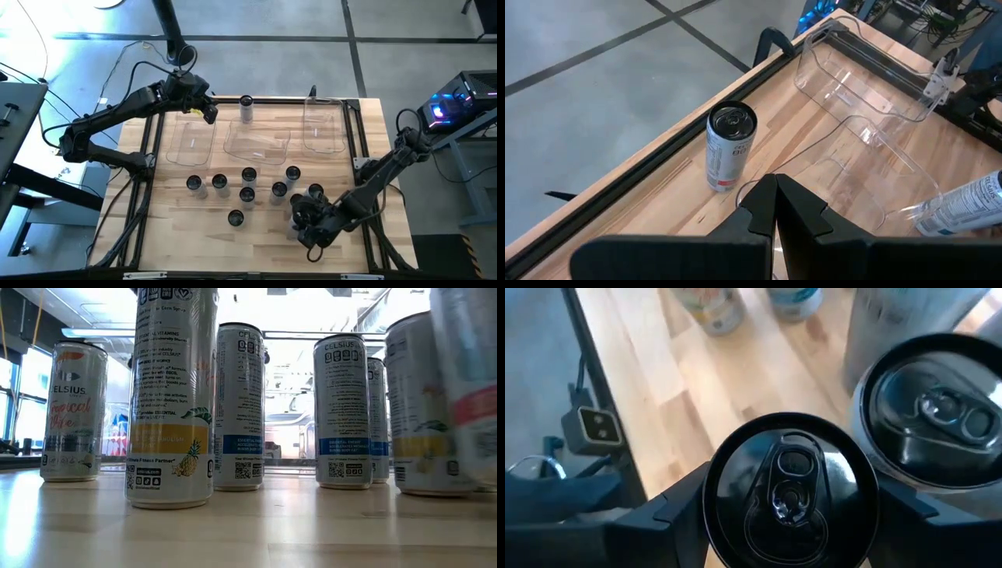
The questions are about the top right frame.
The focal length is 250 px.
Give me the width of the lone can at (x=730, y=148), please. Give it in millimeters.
50 millimeters.
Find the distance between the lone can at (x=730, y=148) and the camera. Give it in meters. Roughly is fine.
0.28 meters.
